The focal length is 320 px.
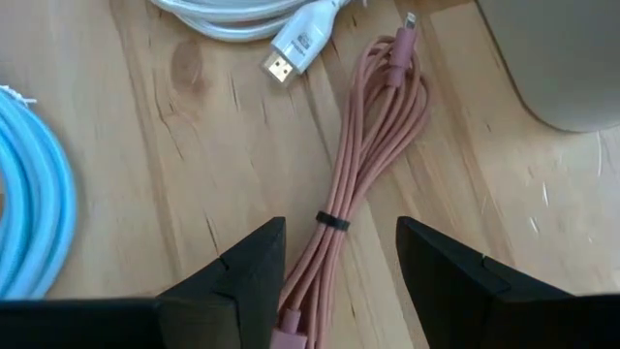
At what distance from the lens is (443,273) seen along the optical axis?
0.245ft

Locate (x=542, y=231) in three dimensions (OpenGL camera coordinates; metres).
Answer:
(0.096, -0.024, -0.132)

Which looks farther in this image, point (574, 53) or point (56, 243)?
point (56, 243)

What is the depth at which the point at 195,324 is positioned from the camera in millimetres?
42

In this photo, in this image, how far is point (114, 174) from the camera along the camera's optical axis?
148 millimetres

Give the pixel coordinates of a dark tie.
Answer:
(333, 222)

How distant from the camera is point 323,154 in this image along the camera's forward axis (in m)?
0.144

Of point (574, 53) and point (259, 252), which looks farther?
point (574, 53)

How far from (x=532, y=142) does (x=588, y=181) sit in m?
0.028

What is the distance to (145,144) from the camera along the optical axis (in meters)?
0.150

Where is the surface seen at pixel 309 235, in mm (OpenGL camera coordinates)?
(-3, -26, -138)

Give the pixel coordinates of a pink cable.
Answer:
[363,184]

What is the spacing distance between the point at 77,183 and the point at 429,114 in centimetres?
16.9

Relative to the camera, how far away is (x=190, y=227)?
0.141 m

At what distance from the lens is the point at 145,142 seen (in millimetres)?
150

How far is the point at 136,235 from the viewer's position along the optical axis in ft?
0.465

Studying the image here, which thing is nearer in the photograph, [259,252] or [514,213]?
[259,252]

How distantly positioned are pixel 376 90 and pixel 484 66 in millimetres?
56

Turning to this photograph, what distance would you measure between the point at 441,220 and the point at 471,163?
0.029 meters
